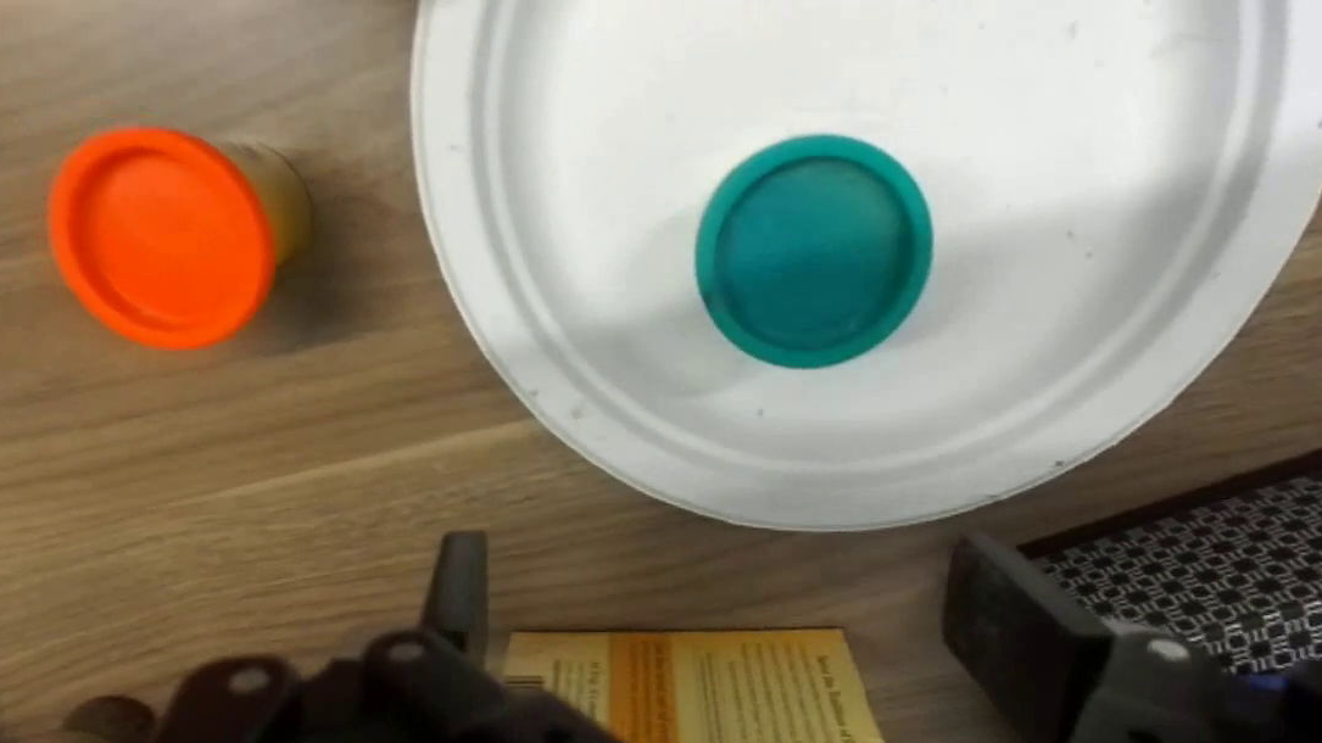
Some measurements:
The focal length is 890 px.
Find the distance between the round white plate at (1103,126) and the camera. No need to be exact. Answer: 23cm
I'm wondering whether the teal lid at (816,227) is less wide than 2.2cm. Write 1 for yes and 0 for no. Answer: 0
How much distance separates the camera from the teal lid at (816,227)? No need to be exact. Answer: 19cm
